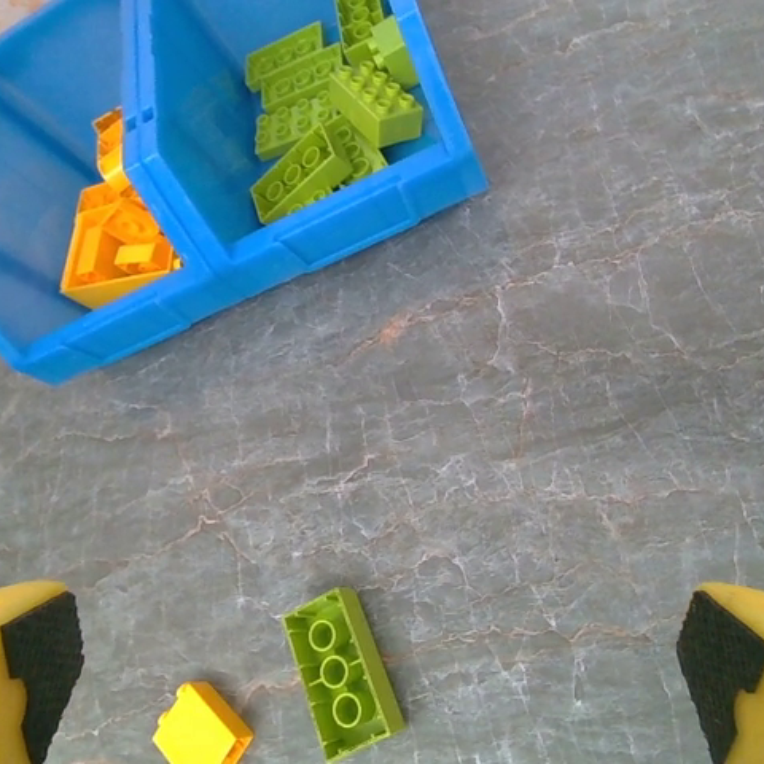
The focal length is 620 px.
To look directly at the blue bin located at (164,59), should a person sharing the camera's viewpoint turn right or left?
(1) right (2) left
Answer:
2
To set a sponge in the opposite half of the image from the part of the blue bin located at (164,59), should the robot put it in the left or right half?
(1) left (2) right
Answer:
2
